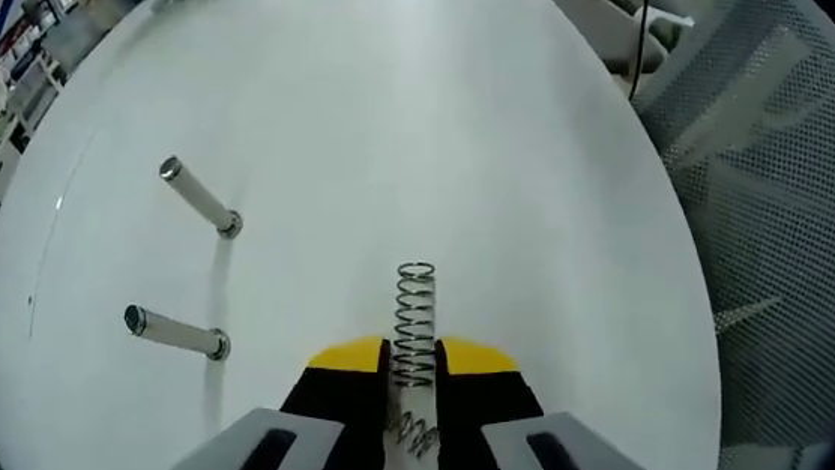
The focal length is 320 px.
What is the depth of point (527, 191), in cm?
15.8
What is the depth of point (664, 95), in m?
0.17
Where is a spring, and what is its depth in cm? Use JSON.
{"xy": [413, 356], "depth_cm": 12.2}
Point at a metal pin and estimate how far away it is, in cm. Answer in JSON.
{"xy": [173, 171], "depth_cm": 11.0}
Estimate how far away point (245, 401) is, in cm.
10.9
